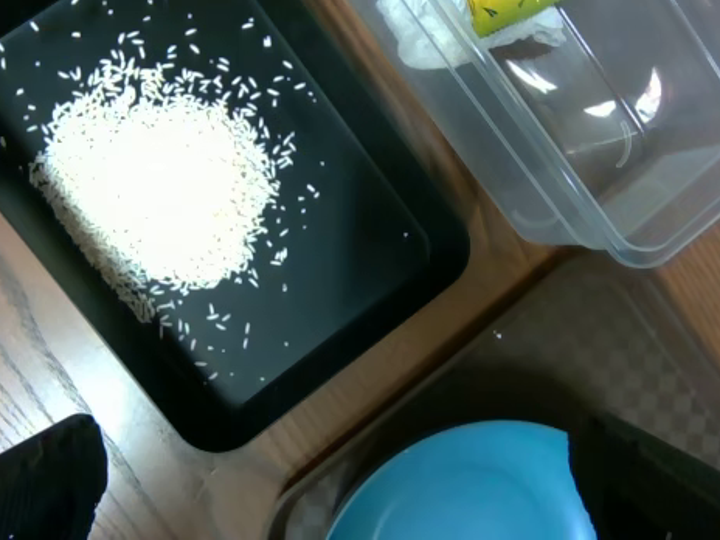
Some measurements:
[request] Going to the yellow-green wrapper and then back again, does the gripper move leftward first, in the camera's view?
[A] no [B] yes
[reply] A
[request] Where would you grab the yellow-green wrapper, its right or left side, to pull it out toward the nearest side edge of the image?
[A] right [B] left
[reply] A
